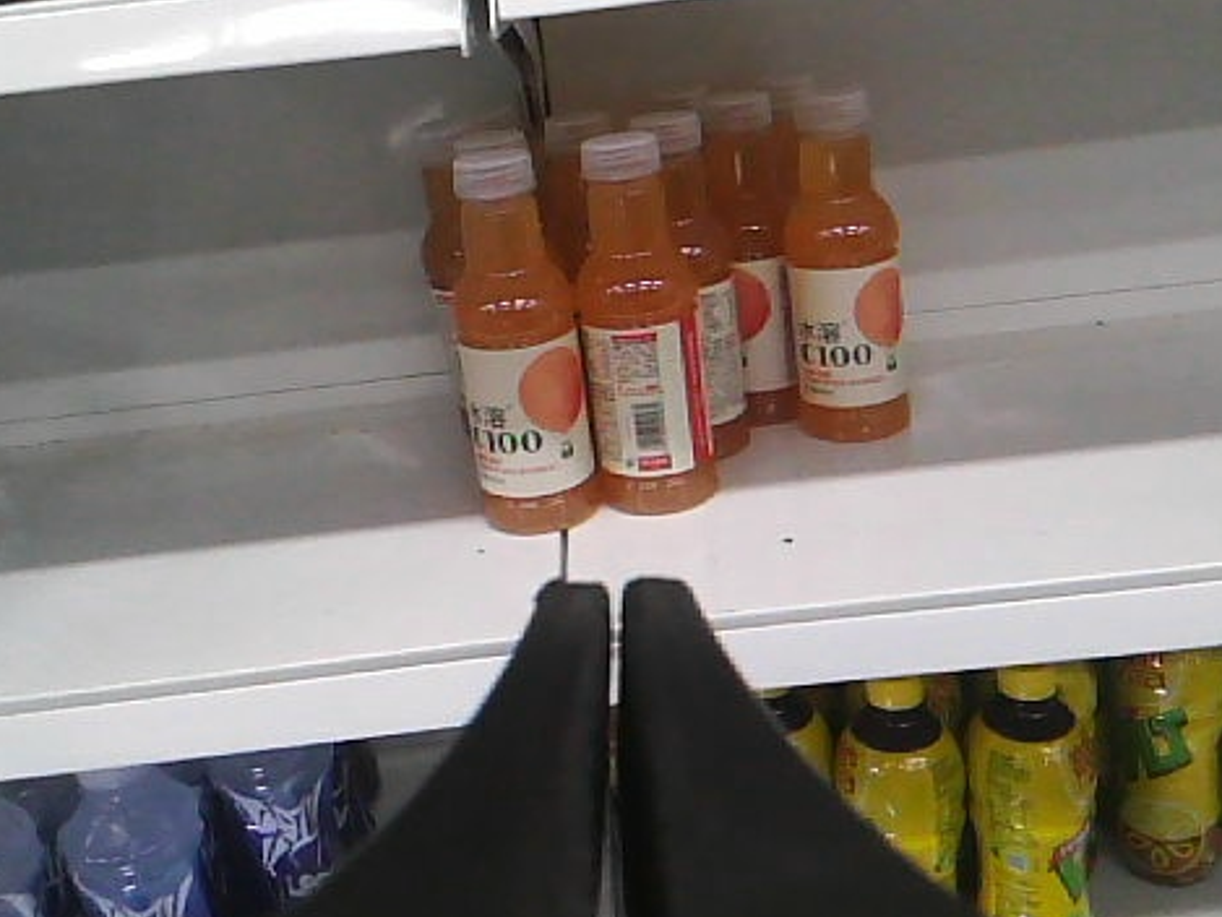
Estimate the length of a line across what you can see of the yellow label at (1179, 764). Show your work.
Physical size ≈ 5.8 cm
Opposite edges: (1116, 762), (1220, 766)
Apparent size = √((1220 - 1116)² + (766 - 762)²) = 104 px
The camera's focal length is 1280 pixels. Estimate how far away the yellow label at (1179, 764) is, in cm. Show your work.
Distance from the camera = focal length × physical size / apparent size = 1280 × 5.8 / 104 = 71.4 cm
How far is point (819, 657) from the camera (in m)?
0.567
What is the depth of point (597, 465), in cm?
68.3
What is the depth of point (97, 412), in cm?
89.0
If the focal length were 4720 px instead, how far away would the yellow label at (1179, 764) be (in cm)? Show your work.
Distance from the camera = focal length × physical size / apparent size = 4720 × 5.8 / 104 = 263.2 cm
